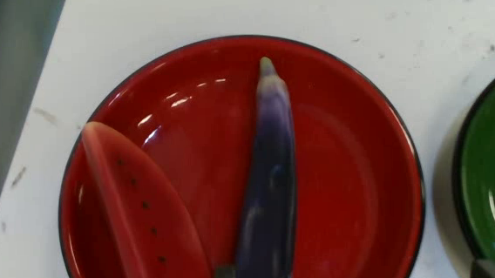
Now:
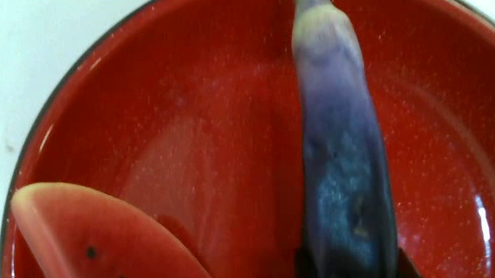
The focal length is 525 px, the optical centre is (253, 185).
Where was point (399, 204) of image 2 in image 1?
[311, 185]
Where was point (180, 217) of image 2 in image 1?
[175, 178]
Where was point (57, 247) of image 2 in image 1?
[103, 153]
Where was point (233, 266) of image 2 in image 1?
[203, 211]
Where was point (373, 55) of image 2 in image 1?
[306, 96]
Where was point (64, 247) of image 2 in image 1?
[107, 154]
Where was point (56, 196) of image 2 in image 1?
[107, 131]
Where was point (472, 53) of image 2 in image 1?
[359, 97]
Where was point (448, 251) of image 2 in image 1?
[337, 216]
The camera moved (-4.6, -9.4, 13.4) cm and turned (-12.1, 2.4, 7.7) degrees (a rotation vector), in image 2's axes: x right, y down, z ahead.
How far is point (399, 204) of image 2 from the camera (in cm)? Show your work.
Match in image 1: (311, 185)
Lens distortion: small
Without the rotation = (311, 185) rotated by (12.1, -2.4, -7.7) degrees = (282, 66)
Shift in y = 66 - 204 = -138 px
Pixels from centre = 66 - 185 = -119 px
Depth = (focal length * move down - pixels from centre * move ahead) / shift = (525 * (-9.4) - (-119) * 13.4) / (-138) = (-4935 - (-1594.6)) / (-138) = -3340.4 / (-138) = 24.2 cm
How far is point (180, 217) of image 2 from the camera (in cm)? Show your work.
Match in image 1: (175, 178)
Lens distortion: small
Without the rotation = (175, 178) rotated by (12.1, -2.4, -7.7) degrees = (142, 77)
Shift in y = 77 - 217 = -140 px
Pixels from centre = 77 - 185 = -108 px
Depth = (focal length * move down - pixels from centre * move ahead) / shift = (525 * (-9.4) - (-108) * 13.4) / (-140) = (-4935 - (-1447.2)) / (-140) = -3487.8 / (-140) = 24.9 cm
